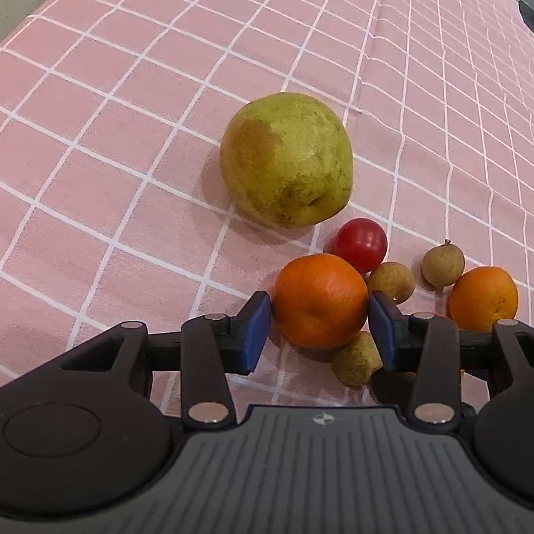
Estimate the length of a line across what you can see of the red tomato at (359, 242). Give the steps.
Real size ≈ 2.9 cm
Edge pixels: (338, 229), (384, 258)
Size in the image = √((384 - 338)² + (258 - 229)²) = 54 px
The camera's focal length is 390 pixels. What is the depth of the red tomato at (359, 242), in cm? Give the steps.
Distance = focal length × real size / size in the image = 390 × 2.9 / 54 = 20.9 cm
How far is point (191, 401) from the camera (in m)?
0.06
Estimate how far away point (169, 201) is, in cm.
18.1
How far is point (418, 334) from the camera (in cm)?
10.7
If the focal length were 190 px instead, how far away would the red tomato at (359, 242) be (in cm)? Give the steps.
Distance = focal length × real size / size in the image = 190 × 2.9 / 54 = 10.2 cm
